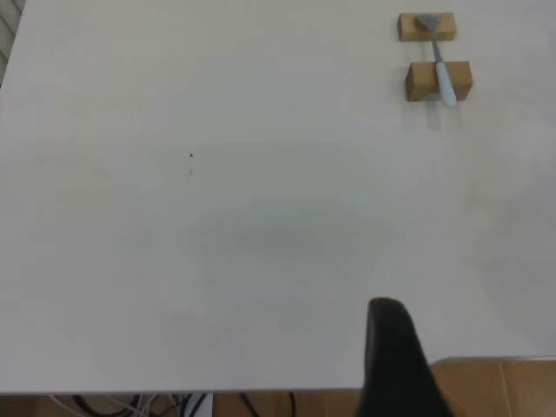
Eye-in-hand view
**Question:** For this image, determine the depth of the spot at (436, 343). Measure in cm. Round it.
**Answer:** 46

**Question:** Depth estimate for the spot at (45, 142), please. Measure in cm. Round it.
**Answer:** 56

**Question:** which one is more distant the spot at (148, 341) or the spot at (367, 48)
**Answer:** spot at (367, 48)

